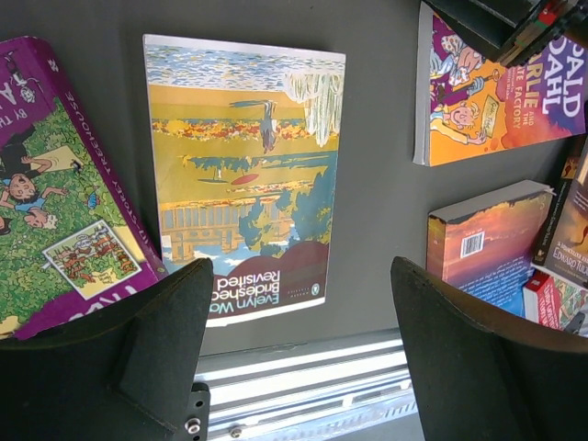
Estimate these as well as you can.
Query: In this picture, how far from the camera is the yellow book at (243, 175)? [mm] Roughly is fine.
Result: 240
